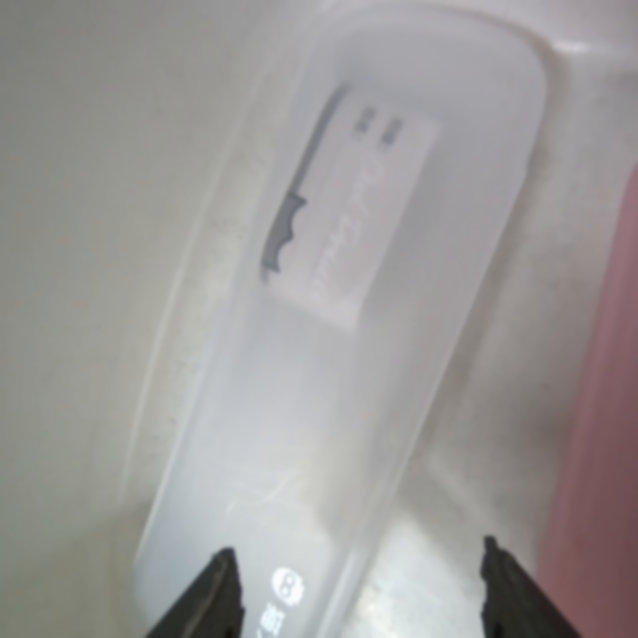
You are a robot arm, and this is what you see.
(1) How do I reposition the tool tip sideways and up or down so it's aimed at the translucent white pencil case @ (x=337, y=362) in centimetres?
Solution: I'd say 1.0 centimetres to the left and 2.8 centimetres up.
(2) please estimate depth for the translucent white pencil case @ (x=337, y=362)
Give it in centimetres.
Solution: 12.6 centimetres from the camera.
